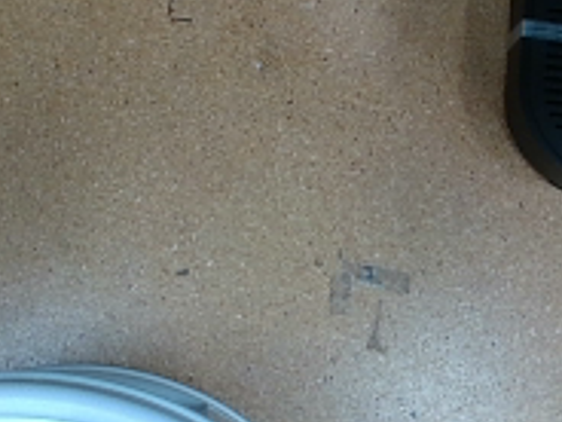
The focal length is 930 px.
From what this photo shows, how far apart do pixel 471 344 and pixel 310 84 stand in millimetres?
173

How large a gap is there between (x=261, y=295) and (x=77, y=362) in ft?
0.35

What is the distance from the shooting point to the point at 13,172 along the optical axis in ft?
1.72

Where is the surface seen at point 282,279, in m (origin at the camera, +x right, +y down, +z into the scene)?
(0.001, 0.039, 0.523)

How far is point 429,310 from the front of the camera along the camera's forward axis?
52.5cm

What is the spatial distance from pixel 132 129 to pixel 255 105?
0.233ft

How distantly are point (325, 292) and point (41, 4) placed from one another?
230mm

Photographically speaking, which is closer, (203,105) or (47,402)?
(47,402)

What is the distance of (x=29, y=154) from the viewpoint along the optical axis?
0.53 m

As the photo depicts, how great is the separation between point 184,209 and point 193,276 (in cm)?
3.8

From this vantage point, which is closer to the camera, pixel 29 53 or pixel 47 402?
pixel 47 402

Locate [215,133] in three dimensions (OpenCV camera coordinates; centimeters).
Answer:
(-3.7, -4.4, 53.3)

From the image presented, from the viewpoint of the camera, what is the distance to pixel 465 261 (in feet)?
1.74

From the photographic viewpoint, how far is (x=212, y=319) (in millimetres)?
518

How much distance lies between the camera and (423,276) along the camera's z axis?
0.53 m

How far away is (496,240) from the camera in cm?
53.3

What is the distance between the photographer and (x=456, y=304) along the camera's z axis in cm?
52.7

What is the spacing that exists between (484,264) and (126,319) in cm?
20.3

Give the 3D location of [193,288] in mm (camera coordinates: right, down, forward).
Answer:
(-49, 44, 520)

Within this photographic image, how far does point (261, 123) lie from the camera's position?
535 millimetres

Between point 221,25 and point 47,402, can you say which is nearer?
point 47,402
